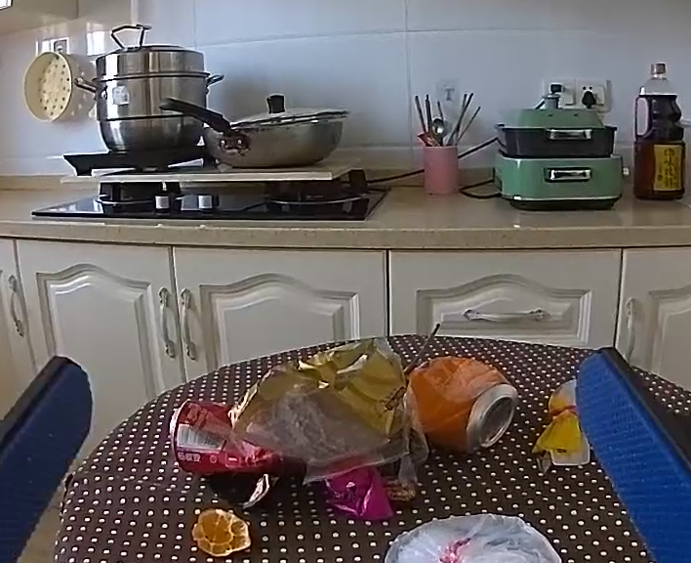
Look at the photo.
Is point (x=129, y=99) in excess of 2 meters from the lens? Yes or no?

no

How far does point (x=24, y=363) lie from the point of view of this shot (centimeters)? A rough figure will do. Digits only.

125

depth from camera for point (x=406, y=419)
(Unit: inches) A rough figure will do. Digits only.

16

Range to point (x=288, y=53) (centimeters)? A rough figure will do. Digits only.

148

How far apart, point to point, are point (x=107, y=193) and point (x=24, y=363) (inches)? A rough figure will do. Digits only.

18

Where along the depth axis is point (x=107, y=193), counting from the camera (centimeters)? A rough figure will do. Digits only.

136

